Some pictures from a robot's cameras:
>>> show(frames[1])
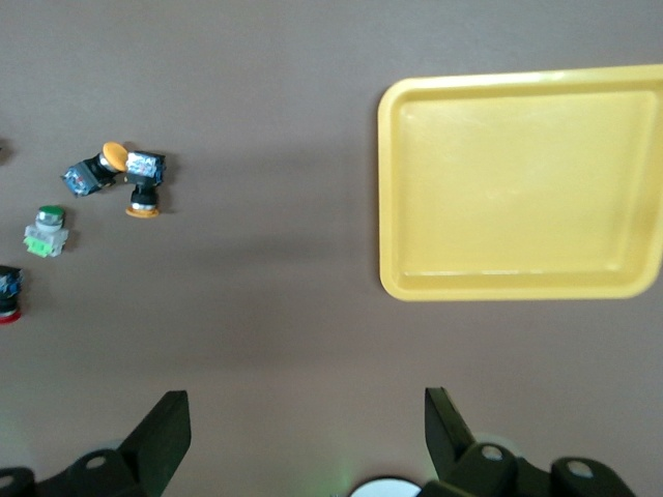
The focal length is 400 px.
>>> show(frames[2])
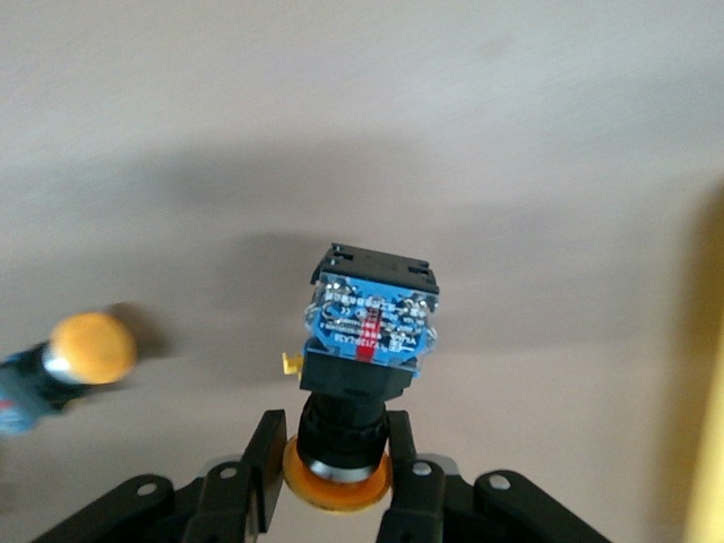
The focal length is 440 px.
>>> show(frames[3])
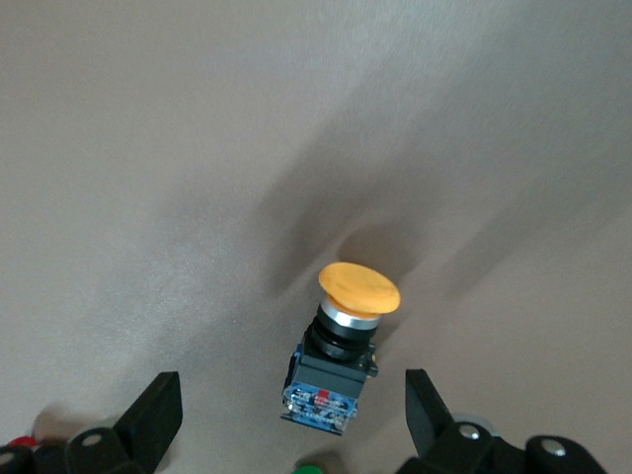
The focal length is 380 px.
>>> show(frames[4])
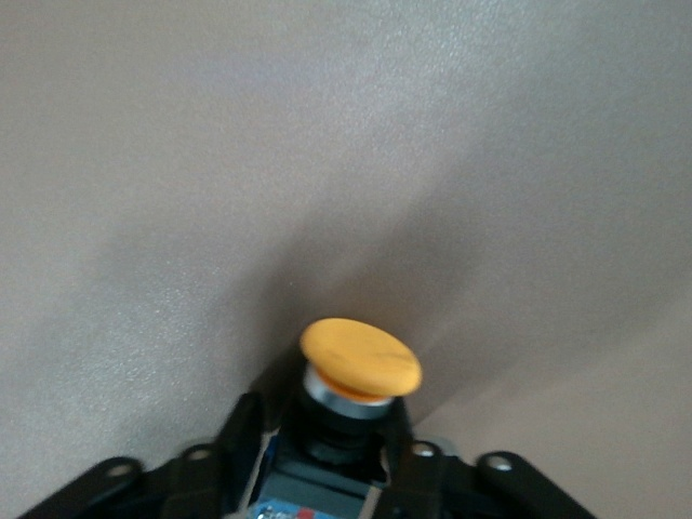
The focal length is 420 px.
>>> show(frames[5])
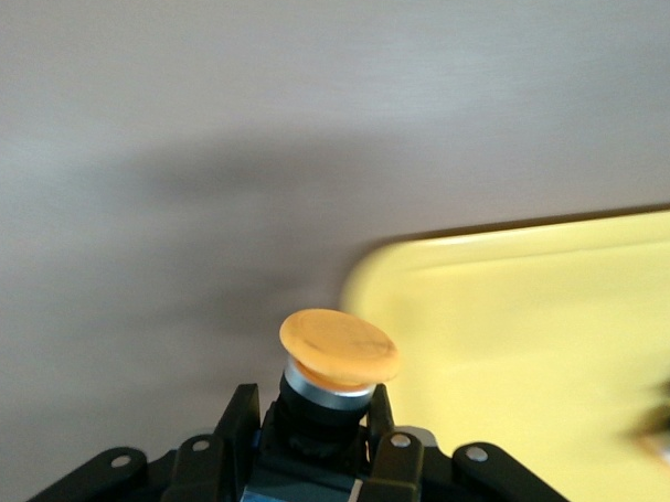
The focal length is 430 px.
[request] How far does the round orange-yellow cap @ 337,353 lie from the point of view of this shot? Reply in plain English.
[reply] Maybe 12.9 centimetres.
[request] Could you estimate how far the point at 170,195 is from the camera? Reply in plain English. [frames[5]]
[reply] About 23.7 centimetres from the camera.
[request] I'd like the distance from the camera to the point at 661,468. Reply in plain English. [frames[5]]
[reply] The point at 661,468 sits about 27.3 centimetres away.
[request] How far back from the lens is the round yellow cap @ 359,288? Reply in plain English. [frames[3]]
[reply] 16.8 centimetres from the camera.
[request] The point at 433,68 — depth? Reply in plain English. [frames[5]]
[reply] About 21.3 centimetres.
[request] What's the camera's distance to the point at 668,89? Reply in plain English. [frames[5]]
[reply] Estimated at 21.1 centimetres.
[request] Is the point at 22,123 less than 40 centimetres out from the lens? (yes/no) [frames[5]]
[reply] yes
